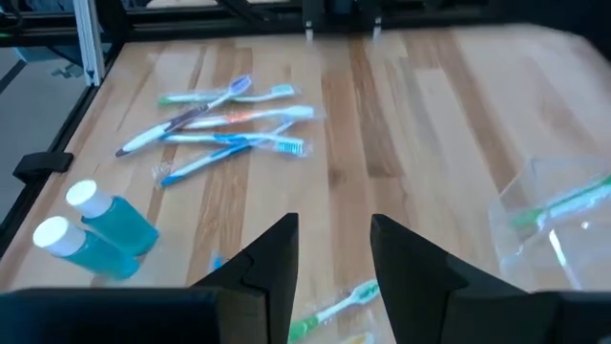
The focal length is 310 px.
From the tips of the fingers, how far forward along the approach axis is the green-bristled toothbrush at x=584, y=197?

approx. 4.6 inches

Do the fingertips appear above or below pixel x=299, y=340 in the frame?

above

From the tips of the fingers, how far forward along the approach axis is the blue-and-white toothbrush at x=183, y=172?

approx. 8.7 inches

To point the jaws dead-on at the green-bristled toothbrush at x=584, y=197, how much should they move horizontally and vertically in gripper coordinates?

8.0 inches to the right / 1.7 inches down

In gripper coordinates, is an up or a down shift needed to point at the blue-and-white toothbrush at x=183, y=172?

down

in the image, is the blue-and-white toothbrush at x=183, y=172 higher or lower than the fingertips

higher

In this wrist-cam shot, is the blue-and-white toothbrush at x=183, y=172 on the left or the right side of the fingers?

left

